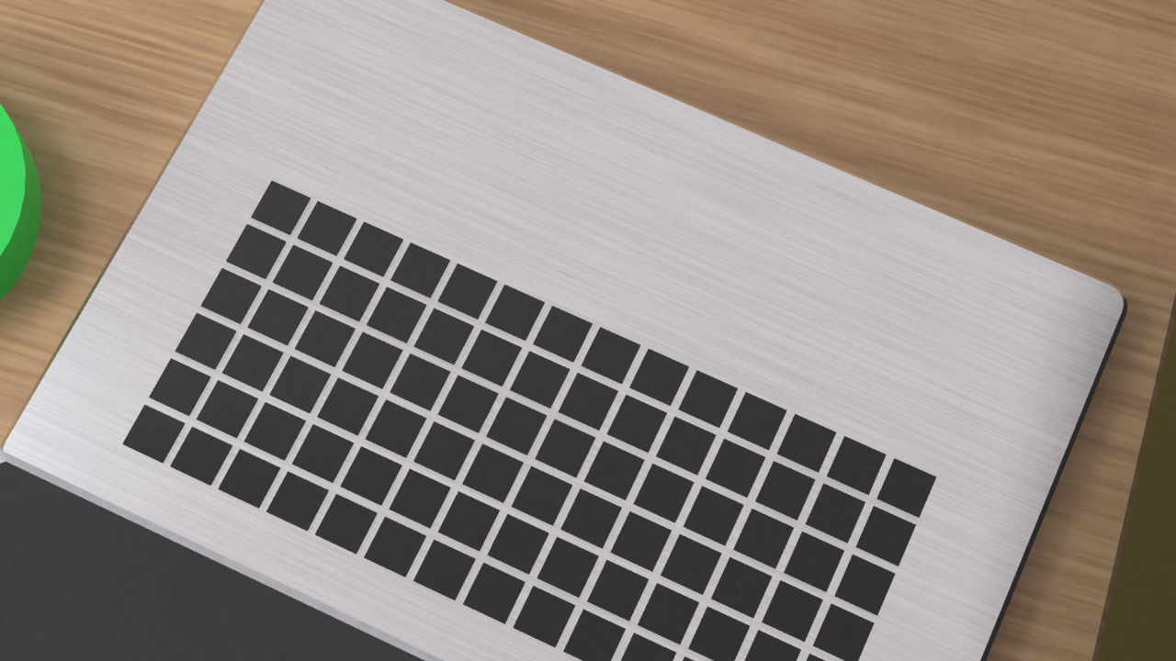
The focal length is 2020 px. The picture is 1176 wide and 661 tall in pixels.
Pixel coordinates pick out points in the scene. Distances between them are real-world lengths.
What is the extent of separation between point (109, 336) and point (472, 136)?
0.150m

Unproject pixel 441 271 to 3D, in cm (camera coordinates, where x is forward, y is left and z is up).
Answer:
(72.9, 5.3, 2.1)

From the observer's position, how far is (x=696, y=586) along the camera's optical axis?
27.24 inches

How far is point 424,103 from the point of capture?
2.465 ft

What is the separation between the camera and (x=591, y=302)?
2.383ft

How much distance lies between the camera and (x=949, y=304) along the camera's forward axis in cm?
72.7

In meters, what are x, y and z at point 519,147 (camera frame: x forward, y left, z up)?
(0.746, 0.025, 0.068)

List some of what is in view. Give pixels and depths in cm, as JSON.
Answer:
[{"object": "laptop", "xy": [531, 380], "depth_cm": 71.5}]

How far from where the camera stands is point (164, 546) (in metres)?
0.679

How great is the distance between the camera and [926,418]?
28.09 inches

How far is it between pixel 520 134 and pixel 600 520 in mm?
150

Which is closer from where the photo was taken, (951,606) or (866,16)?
(951,606)

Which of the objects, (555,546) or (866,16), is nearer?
(555,546)

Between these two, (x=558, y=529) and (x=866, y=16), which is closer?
(x=558, y=529)

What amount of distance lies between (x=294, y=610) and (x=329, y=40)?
22.1cm

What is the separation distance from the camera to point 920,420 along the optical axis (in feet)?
2.340

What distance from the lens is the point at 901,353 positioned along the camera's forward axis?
721mm

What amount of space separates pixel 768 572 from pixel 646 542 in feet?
0.142
